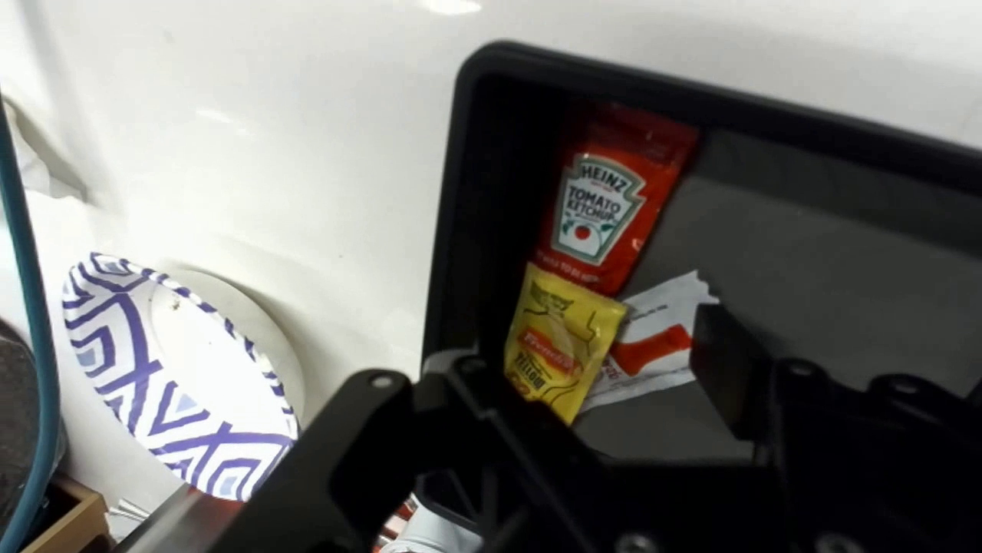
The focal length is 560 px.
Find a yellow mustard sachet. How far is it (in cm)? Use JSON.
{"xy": [564, 339], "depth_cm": 20.0}
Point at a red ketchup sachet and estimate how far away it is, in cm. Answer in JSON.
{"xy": [601, 206], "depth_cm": 17.5}
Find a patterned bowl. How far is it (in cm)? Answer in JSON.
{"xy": [208, 339], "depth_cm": 31.0}
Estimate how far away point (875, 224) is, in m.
0.16
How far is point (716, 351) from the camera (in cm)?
15.2
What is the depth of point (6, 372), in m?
0.39
